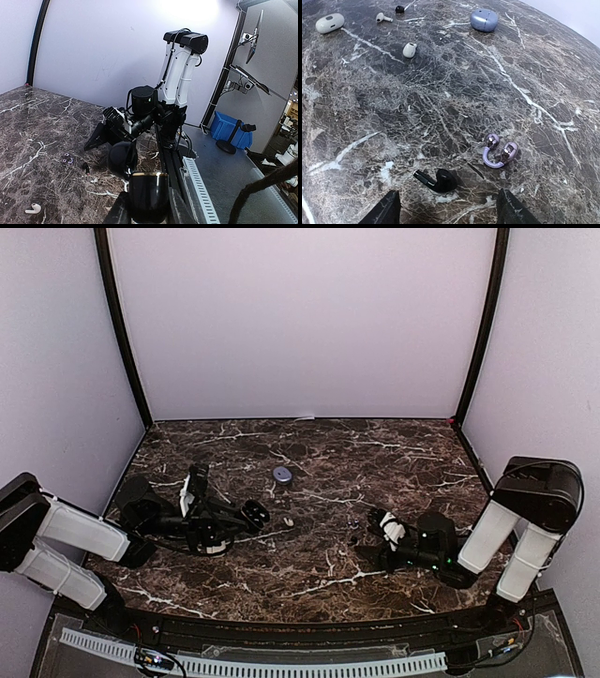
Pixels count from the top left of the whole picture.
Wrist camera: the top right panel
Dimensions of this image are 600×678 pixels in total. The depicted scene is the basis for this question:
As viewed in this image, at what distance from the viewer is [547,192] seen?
0.125 metres

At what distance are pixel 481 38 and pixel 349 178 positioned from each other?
0.253 metres

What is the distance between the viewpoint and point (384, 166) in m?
0.128

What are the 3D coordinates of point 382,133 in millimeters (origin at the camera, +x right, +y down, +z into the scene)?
(-56, 18, 146)

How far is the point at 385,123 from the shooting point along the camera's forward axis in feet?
0.501

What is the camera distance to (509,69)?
0.731ft

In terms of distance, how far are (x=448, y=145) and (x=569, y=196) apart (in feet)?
0.373

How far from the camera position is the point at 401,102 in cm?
16.9

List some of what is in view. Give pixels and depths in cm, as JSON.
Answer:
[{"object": "lavender case", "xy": [484, 19], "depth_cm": 26.4}, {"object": "counter", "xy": [458, 100], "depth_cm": 17.8}, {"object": "white case", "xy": [329, 23], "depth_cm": 23.9}, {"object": "black stemmed earbud", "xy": [439, 180], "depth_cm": 11.7}]

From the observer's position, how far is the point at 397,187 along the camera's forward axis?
0.391 feet

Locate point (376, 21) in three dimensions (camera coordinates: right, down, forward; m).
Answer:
(-0.132, -0.160, 0.282)

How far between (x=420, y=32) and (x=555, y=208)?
0.909 ft

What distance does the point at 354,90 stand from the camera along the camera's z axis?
0.173m

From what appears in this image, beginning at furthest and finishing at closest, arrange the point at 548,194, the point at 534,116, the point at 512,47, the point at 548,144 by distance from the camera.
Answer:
the point at 512,47, the point at 534,116, the point at 548,144, the point at 548,194

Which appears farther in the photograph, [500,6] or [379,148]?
[500,6]

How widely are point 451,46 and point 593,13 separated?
16.89 inches

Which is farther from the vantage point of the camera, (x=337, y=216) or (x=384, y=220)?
(x=337, y=216)

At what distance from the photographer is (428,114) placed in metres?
0.164
